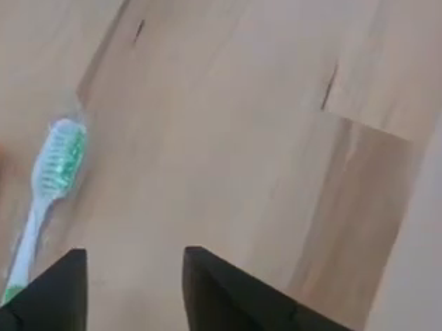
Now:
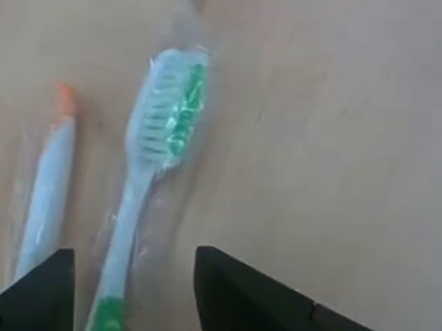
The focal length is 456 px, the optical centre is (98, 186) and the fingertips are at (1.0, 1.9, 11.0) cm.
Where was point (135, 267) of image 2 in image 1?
[35, 264]
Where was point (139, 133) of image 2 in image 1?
[40, 175]
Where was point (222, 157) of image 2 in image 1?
[95, 191]
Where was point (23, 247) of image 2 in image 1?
out of view
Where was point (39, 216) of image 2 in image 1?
out of view
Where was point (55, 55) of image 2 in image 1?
out of view
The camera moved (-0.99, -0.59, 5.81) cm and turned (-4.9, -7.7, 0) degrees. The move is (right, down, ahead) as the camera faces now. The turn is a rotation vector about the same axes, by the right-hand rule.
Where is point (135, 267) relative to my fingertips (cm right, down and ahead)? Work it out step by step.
Match in image 1: (35, 264)
Lens distortion: small
Corrected for the turn = (35, 264) rotated by (4.9, 7.7, 0) degrees = (97, 224)
Parallax in y = 224 − 267 = -43 px
Pixels from centre = 224 − 186 = 38 px
Depth = (focal length × move down − pixels from centre × move ahead) / parallax = (456 × (-0.59) − 38 × 5.81) / (-43) = (-269.04 − 220.78) / (-43) = -489.82 / (-43) = 11.4 cm
Right of the camera = (x − centre x) × depth / focal length = (135 − 98) × 11.4 / 456 = 0.9 cm
Down from the camera = (y − centre y) × depth / focal length = (267 − 186) × 11.4 / 456 = 2.0 cm
Offset = (right, down, depth) − fingertips = (0.9, 2.0, 11.4) − (1.0, 1.9, 11.0) = (-0.1, 0.1, 0.4) cm
Between the fingers? yes
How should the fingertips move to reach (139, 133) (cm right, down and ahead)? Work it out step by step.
Match in image 1: (40, 175)
Lens distortion: small
Corrected for the turn = (40, 175) rotated by (4.9, 7.7, 0) degrees = (101, 136)
Parallax in x = 101 − 139 = -38 px
Pixels from centre = 101 − 98 = 3 px
Depth = (focal length × move right − pixels from centre × move ahead) / parallax = (456 × (-0.99) − 3 × 5.81) / (-38) = (-451.44 − 17.43) / (-38) = -468.87 / (-38) = 12.3 cm
Right of the camera = (x − centre x) × depth / focal length = (139 − 98) × 12.3 / 456 = 1.1 cm
Down from the camera = (y − centre y) × depth / focal length = (133 − 186) × 12.3 / 456 = -1.4 cm
Offset = (right, down, depth) − fingertips = (1.1, -1.4, 12.3) − (1.0, 1.9, 11.0) = (0.1, -3.3, 1.3) cm
Between the fingers? no
